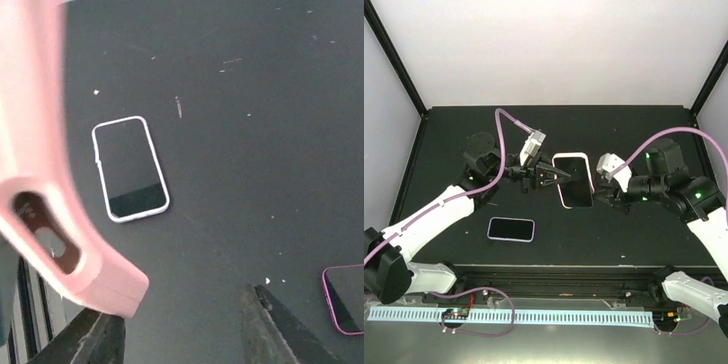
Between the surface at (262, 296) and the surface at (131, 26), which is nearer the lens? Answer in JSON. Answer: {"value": "surface at (262, 296)"}
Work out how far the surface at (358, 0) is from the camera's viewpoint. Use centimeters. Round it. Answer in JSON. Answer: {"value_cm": 66}
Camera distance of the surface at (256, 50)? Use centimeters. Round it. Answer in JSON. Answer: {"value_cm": 59}
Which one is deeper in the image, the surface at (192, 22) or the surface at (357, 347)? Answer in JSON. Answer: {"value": "surface at (192, 22)"}
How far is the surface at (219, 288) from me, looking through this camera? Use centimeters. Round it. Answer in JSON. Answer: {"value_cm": 39}
